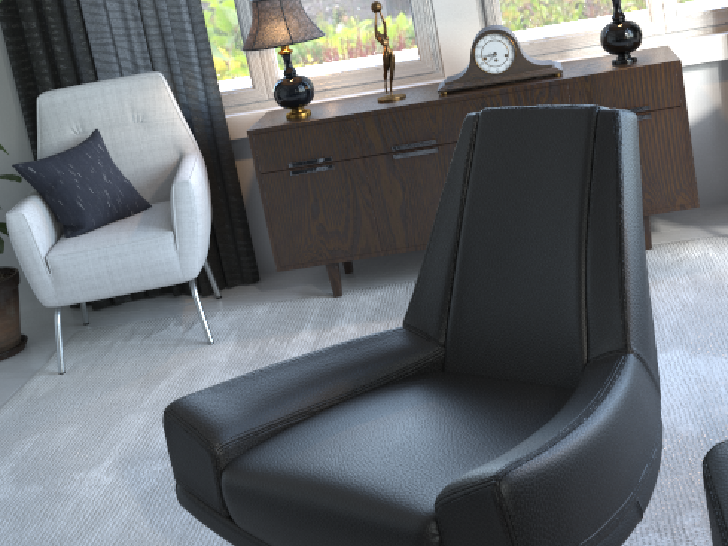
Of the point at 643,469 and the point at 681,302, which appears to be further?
the point at 681,302

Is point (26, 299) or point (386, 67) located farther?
point (26, 299)

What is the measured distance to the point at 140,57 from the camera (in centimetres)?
457

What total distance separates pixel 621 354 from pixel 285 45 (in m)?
2.22

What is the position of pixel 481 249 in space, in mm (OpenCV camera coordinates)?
(225, -46, 2513)

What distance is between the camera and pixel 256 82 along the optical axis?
4.71 m

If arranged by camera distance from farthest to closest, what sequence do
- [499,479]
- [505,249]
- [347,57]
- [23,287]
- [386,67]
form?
[23,287], [347,57], [386,67], [505,249], [499,479]

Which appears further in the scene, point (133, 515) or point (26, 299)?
point (26, 299)

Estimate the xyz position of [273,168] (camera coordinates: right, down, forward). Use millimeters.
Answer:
(-292, -338, 4293)

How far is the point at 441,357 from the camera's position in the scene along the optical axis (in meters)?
2.57

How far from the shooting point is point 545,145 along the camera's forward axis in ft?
7.97

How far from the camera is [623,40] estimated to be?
4118mm

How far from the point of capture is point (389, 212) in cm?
430

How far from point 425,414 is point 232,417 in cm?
34

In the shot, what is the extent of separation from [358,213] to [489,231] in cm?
182

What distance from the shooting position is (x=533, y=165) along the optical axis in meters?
2.45

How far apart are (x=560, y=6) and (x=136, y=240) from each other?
1668mm

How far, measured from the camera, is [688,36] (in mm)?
4505

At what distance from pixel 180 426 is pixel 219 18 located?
263cm

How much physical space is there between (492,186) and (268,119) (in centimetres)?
203

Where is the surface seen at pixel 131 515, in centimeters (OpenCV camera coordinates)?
(-53, 55, 305)

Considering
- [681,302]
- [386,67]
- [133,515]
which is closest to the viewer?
[133,515]

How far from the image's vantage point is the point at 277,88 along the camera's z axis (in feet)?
14.1
